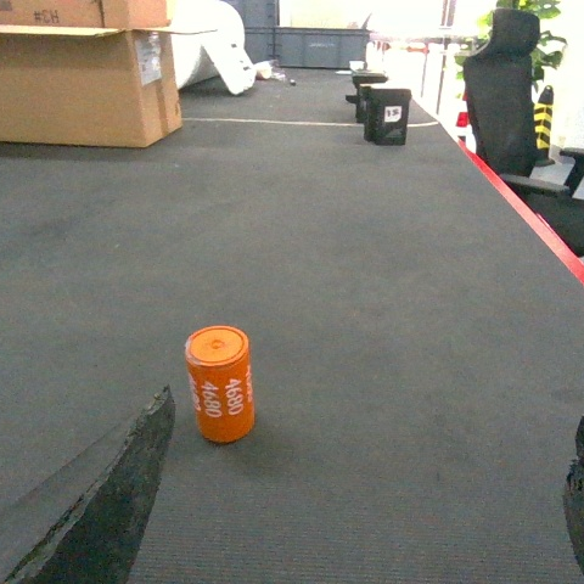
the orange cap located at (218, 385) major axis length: 3.5 inches.
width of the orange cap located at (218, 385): 1.7 inches.
